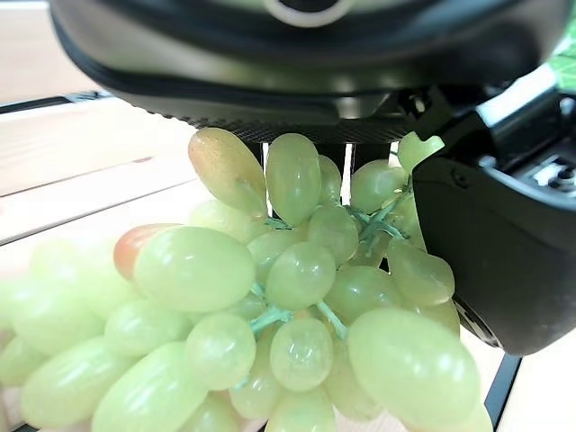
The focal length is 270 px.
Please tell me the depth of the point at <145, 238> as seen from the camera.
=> 6.9 cm
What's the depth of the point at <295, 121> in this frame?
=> 6.3 cm
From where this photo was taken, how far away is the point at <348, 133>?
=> 8.4 cm
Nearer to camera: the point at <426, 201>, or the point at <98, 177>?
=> the point at <426, 201>
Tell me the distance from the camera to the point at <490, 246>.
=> 6.1 cm
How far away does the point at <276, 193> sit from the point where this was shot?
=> 8.5 cm
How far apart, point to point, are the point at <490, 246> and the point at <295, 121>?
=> 5.2 cm
